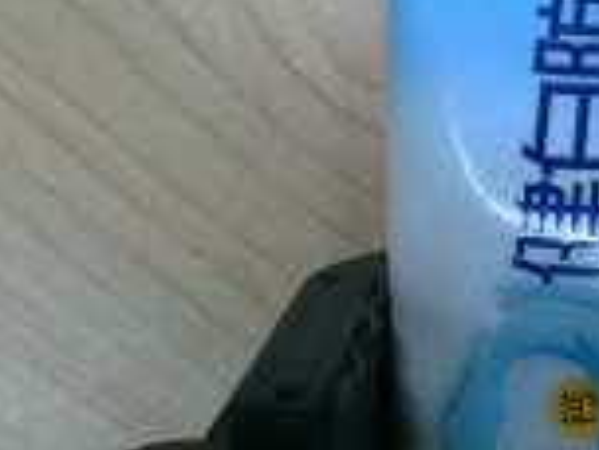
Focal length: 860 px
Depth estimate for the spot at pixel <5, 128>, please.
12.0 centimeters
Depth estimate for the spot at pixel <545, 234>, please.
6.9 centimeters
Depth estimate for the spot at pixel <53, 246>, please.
11.9 centimeters
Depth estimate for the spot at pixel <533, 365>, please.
6.8 centimeters
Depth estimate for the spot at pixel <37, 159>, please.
11.9 centimeters
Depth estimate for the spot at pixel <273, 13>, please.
11.1 centimeters
